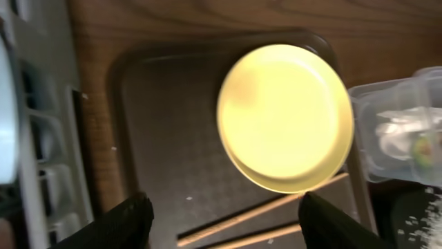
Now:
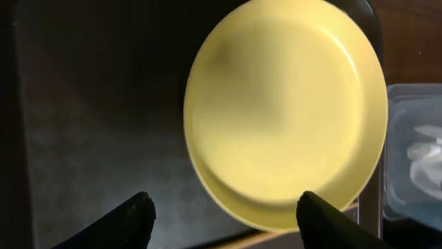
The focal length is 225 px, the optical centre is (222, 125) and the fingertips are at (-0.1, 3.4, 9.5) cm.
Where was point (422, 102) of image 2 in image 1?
[379, 95]
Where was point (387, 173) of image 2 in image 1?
[364, 150]
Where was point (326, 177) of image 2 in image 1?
[316, 160]
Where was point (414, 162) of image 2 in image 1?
[381, 138]
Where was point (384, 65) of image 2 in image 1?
[343, 76]
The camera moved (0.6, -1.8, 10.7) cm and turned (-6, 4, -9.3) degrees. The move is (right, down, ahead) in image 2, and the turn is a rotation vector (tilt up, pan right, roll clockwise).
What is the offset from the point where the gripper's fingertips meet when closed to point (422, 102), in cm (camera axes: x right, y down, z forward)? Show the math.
In image 1: (379, 95)
Lens distortion: small
Corrected for the turn = (379, 95) rotated by (6, -4, 9.3) degrees = (363, 97)
Disparity in x = 363 − 422 = -59 px
Pixels from centre = 363 − 222 = 141 px
Depth = (focal length × move right − pixels from centre × move ahead) ÷ disparity = (225 × 0.6 − 141 × 10.7) ÷ (-59) = (135 − 1508.7) ÷ (-59) = -1373.7 ÷ (-59) = 23.3 cm
Right of the camera ≈ 20.9 cm
Down from the camera ≈ -2.4 cm
From the fingertips = (right, down, depth) − fingertips = (20.9, -2.4, 23.3) − (-0.1, 3.4, 9.5) = (21.0, -5.8, 13.8) cm
Between the fingers? no
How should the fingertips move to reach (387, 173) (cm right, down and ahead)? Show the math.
In image 1: (364, 150)
Lens distortion: small
Corrected for the turn = (364, 150) rotated by (6, -4, 9.3) degrees = (338, 146)
Disparity in x = 338 − 387 = -49 px
Pixels from centre = 338 − 222 = 116 px
Depth = (focal length × move right − pixels from centre × move ahead) ÷ disparity = (225 × 0.6 − 116 × 10.7) ÷ (-49) = (135 − 1241.2) ÷ (-49) = -1106.2 ÷ (-49) = 22.6 cm
Right of the camera ≈ 16.7 cm
Down from the camera ≈ 4.9 cm
From the fingertips = (right, down, depth) − fingertips = (16.7, 4.9, 22.6) − (-0.1, 3.4, 9.5) = (16.8, 1.5, 13.1) cm
Between the fingers? no
